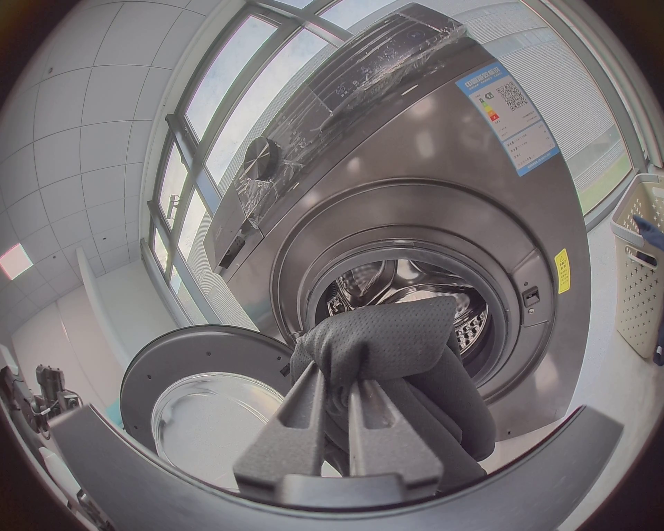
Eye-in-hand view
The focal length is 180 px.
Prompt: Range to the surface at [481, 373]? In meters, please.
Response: 0.201 meters.

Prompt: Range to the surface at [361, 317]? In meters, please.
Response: 0.077 meters.

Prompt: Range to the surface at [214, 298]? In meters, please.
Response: 2.111 meters.

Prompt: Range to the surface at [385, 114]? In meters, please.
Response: 0.141 meters.

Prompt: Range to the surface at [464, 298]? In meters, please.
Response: 0.449 meters.

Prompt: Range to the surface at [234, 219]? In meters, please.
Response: 0.276 meters.

